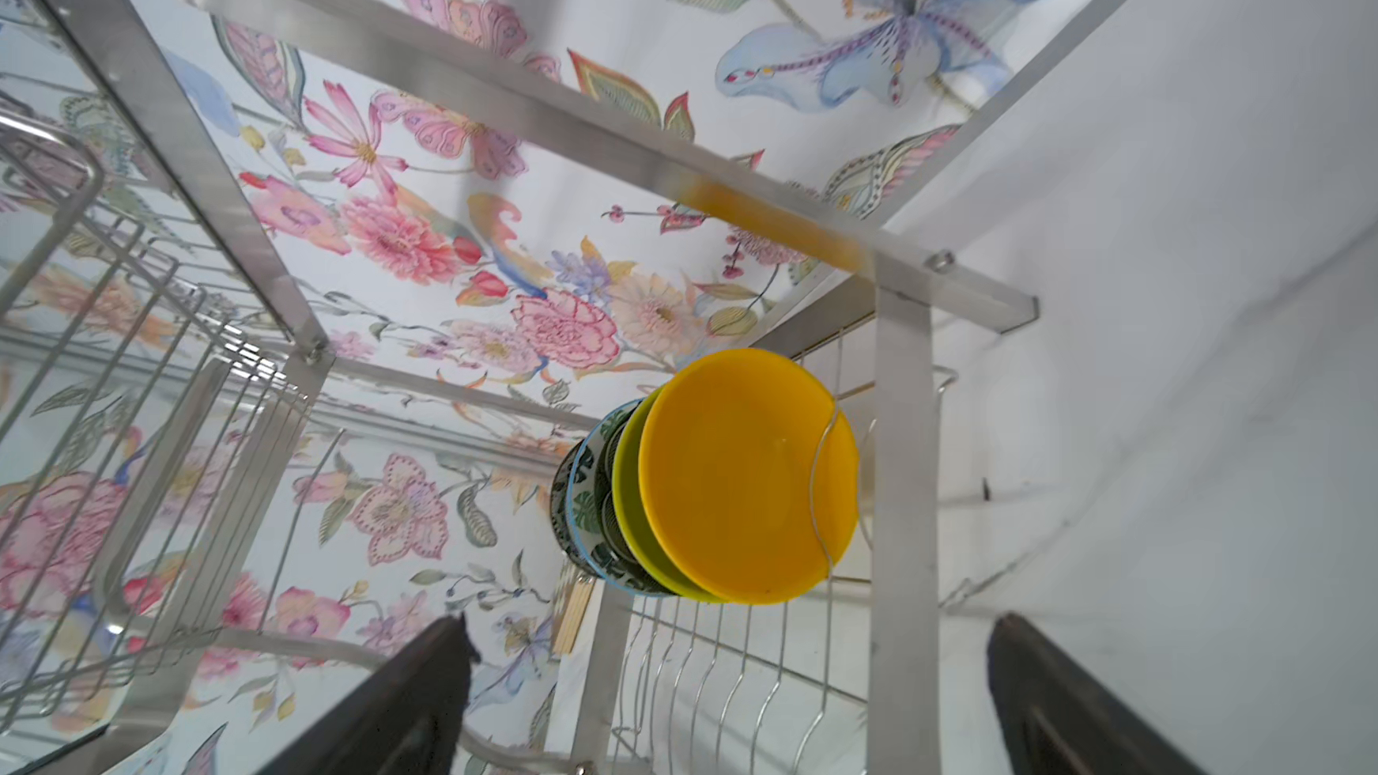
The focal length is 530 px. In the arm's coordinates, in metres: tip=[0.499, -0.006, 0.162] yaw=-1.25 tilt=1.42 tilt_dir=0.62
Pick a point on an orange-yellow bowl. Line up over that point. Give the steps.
Orange-yellow bowl: at (738, 417)
Spot straight below the gripper: (1205, 731)
Offset right in the image ≈ -0.087 m
Offset up in the image ≈ 0.128 m
Image right, in the arm's axes = (cos(yaw), sin(yaw)) = (cos(-1.25), sin(-1.25)) = (0.315, -0.949)
Image up, in the arm's axes = (-sin(yaw), cos(yaw)) = (0.949, 0.315)
Move = offset right * image right + offset up * image up = -0.087 * (0.315, -0.949) + 0.128 * (0.949, 0.315) = (0.094, 0.123) m
Target = tip + move = (0.499, -0.006) + (0.094, 0.123) = (0.593, 0.117) m
Length of the move = sqrt(0.094^2 + 0.123^2) = 0.155 m
Lined up already (within 0.02 m)? 0.155 >= 0.02, so no
